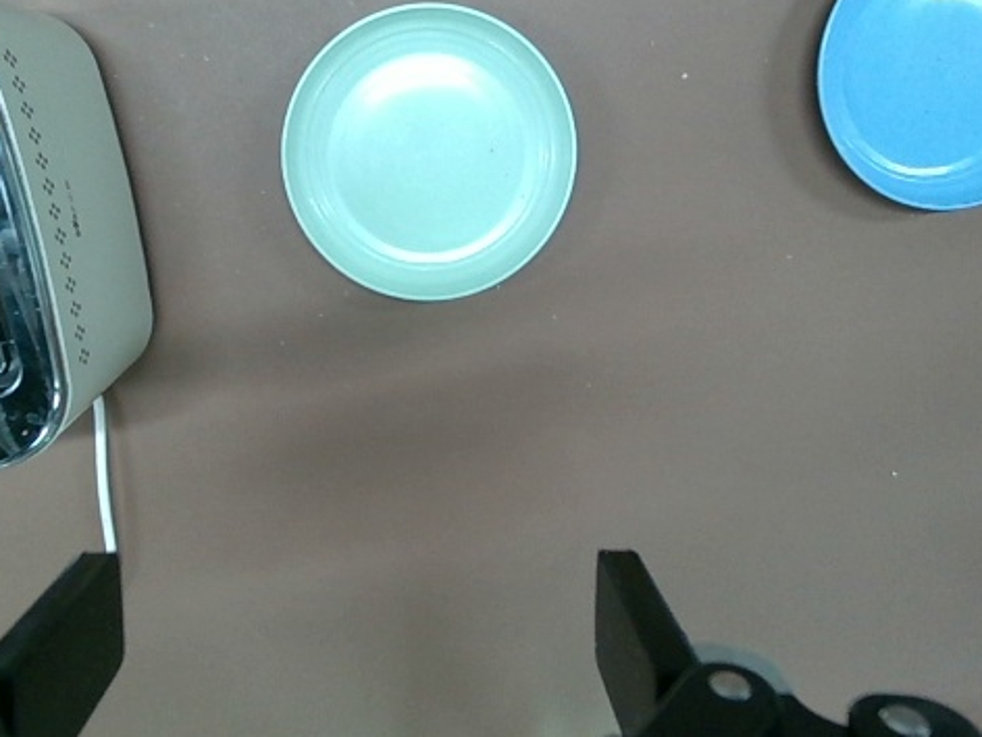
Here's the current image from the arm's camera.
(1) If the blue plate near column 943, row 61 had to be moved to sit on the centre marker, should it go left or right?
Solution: left
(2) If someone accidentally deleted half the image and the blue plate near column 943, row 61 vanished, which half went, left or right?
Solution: right
